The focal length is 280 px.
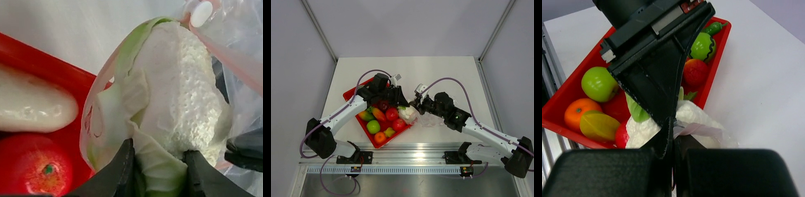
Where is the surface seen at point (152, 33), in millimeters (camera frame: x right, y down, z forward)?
(11, -34, 146)

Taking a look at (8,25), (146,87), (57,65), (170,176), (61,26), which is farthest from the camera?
(61,26)

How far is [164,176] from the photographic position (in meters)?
0.112

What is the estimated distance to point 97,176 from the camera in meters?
0.093

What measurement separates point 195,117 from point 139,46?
0.164 feet

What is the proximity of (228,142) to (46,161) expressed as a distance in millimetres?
163

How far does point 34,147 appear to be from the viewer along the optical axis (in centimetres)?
24.2

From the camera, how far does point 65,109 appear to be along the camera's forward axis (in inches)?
10.56

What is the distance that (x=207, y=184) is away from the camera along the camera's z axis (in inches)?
3.18

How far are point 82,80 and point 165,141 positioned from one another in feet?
0.472

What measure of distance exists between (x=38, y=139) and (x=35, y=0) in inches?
5.46

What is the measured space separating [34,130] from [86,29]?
0.441 feet

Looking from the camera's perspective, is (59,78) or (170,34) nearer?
(170,34)

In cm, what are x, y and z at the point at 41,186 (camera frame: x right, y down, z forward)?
(-7.4, 7.3, 23.4)

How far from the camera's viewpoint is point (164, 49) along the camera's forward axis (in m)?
0.138

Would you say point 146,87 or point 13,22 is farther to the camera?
point 13,22

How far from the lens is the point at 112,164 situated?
0.342ft

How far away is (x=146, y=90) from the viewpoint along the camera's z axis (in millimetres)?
131

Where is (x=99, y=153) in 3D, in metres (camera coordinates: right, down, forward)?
(-0.016, 0.029, 0.147)

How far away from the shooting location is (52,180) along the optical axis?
0.241 m

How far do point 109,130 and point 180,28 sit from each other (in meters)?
0.064

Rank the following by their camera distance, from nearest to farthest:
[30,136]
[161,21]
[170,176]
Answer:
[170,176] < [161,21] < [30,136]
